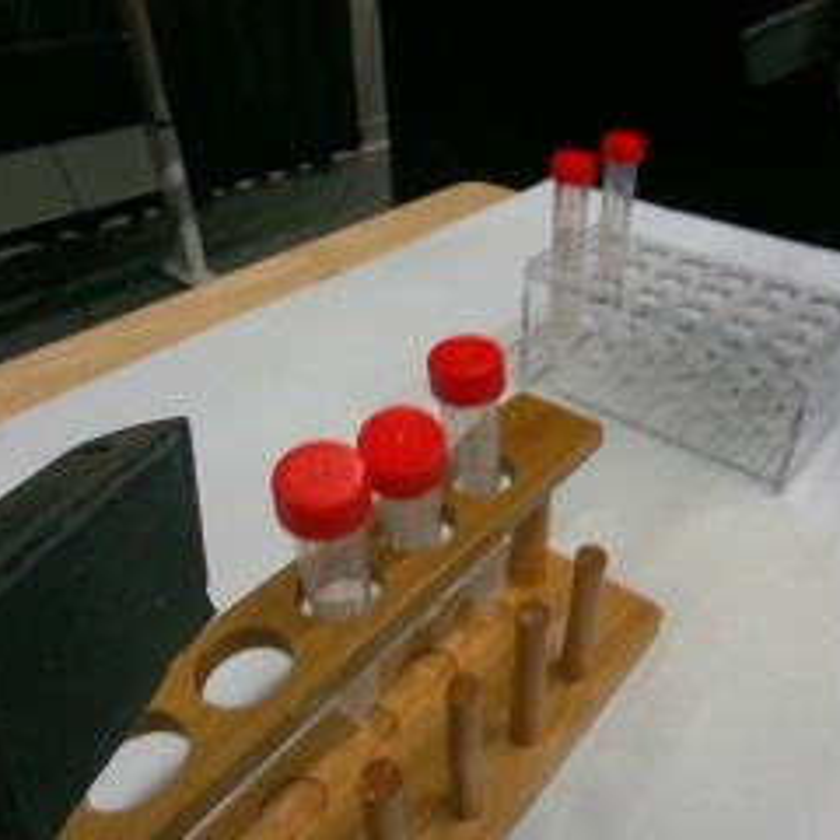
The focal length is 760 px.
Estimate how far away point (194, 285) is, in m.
1.82
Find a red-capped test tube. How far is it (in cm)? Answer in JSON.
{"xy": [400, 439], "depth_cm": 17.7}
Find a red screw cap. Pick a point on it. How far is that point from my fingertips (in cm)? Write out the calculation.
Where the fingertips would meet: at (565, 471), depth ≈ 11.4 cm
Red screw cap: at (323, 491), depth ≈ 15.8 cm
Forward = object depth - fingertip depth = 15.8 - 11.4 = 4.4 cm
Right of the fingertips ≈ -4.6 cm
Down from the fingertips ≈ 0.7 cm
Straight-line distance = √(forward² + right² + down²) = √(4.4² + (-4.6)² + 0.7²) = 6.4 cm
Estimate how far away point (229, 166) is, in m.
2.29
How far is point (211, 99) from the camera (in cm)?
216.6
